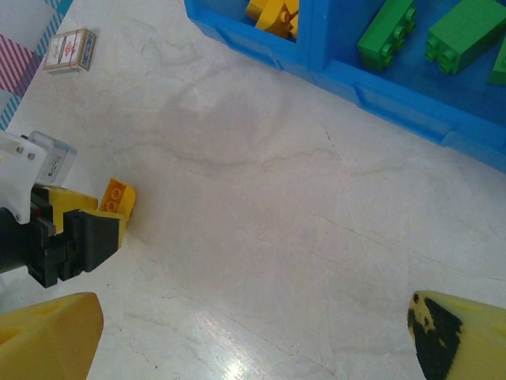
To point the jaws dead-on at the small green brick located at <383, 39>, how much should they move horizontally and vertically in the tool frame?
10.3 centimeters right, 7.3 centimeters up
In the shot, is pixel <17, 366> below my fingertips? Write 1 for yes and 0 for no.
1
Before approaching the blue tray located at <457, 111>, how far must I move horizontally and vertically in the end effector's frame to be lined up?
13.0 centimeters right, 3.2 centimeters up
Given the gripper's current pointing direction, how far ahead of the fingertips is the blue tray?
13.0 centimeters
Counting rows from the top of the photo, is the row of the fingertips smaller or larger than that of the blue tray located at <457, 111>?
larger
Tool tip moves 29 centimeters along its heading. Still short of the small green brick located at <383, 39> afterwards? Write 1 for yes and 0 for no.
0
